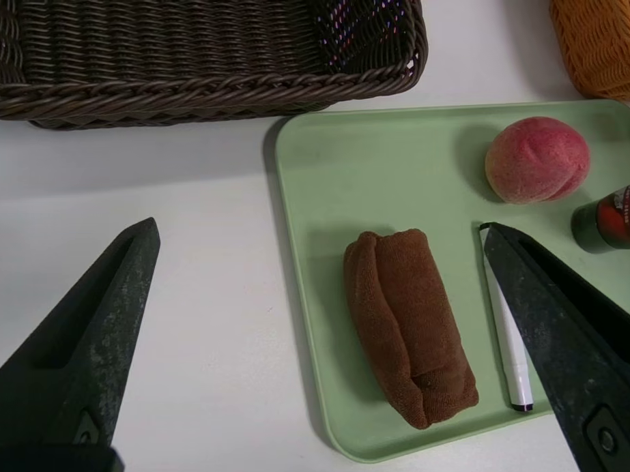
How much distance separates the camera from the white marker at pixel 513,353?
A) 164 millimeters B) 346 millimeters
B
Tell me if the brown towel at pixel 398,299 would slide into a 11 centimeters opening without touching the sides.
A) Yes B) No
A
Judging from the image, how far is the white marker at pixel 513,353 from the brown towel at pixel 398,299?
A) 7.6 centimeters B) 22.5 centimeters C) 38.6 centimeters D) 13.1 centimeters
D
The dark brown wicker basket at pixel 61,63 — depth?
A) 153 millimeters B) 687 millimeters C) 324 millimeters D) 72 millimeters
C
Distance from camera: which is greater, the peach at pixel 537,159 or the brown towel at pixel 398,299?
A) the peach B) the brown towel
A
